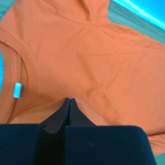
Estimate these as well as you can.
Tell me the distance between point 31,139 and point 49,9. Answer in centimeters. 31.7 centimetres
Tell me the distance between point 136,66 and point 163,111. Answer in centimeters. 17.9 centimetres
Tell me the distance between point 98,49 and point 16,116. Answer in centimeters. 24.1 centimetres
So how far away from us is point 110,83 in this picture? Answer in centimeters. 35.3 centimetres
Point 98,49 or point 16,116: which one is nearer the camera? point 16,116
